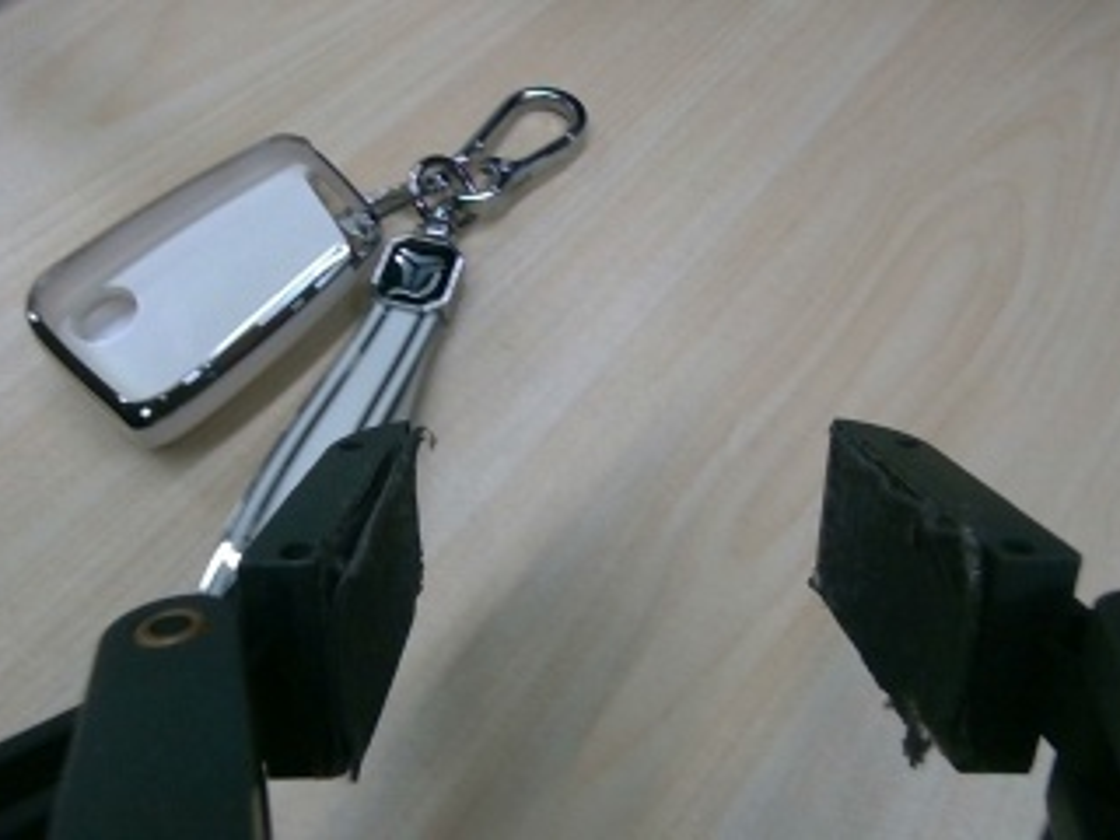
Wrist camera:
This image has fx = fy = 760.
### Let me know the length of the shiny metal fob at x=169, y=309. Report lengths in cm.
6.5 centimetres end to end.

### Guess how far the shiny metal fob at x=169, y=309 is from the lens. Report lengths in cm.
Close to 14.5 centimetres.

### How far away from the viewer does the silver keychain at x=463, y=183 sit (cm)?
17.3 centimetres.

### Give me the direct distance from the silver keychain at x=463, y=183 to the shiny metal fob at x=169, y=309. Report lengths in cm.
It comes to 6.8 centimetres.

